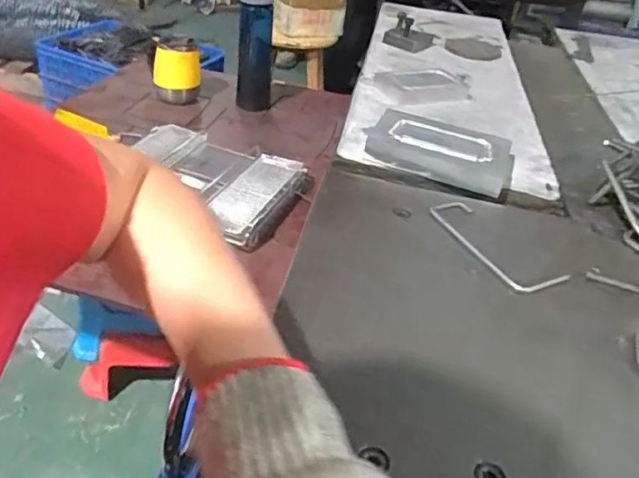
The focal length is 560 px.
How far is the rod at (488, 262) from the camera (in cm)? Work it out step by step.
Opposite edges: (431, 207), (551, 288)
Real span ≈ 12.7 cm
Span in the image = √((551 - 431)² + (288 - 207)²) = 145 px
Distance from the camera = focal length × real span / span in the image = 560 × 12.7 / 145 = 49.0 cm
